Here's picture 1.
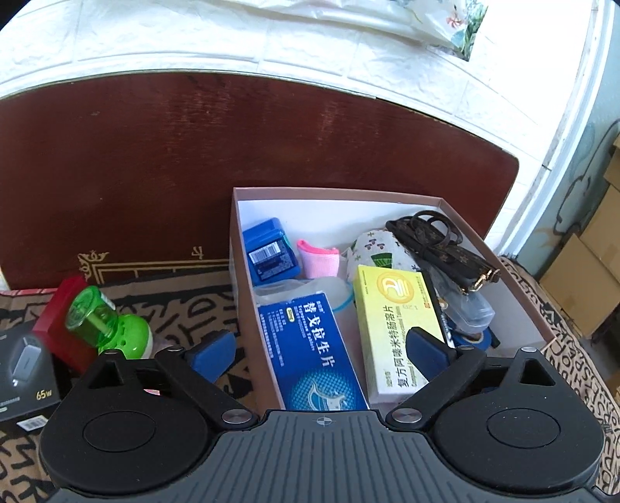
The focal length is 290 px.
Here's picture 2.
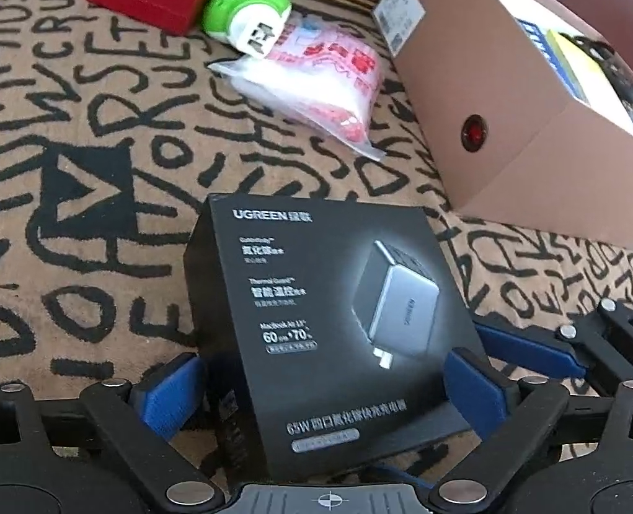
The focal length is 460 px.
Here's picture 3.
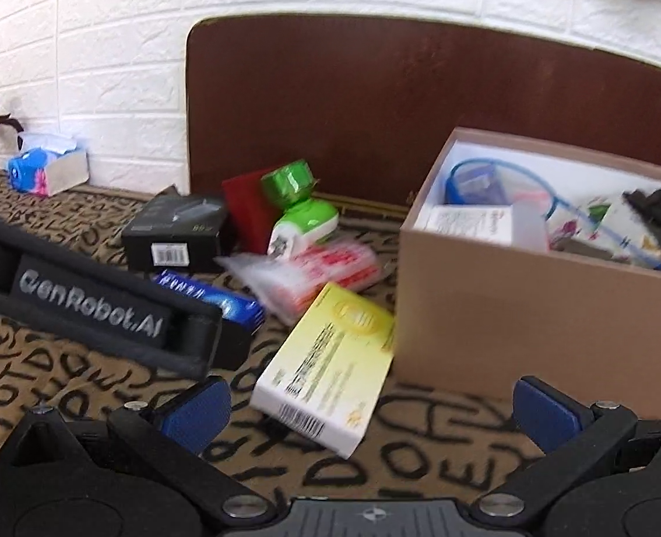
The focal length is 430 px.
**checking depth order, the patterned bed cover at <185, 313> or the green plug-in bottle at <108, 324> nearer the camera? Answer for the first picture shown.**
the green plug-in bottle

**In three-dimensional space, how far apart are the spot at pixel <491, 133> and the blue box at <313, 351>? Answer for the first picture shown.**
49.2 centimetres

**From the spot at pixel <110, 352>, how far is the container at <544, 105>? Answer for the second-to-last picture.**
25.5 centimetres

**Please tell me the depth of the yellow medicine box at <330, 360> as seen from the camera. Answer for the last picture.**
26.6 centimetres

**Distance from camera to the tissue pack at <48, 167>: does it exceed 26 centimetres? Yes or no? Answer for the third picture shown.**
yes

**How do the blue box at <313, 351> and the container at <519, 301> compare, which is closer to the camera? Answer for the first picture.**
the blue box

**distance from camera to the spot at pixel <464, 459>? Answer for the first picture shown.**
4.2 centimetres

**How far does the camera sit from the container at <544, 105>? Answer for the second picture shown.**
23.7 centimetres

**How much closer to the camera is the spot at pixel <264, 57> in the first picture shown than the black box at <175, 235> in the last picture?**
14.8 centimetres

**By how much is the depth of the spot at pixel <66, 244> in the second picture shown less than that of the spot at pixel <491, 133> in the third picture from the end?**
25.4 centimetres

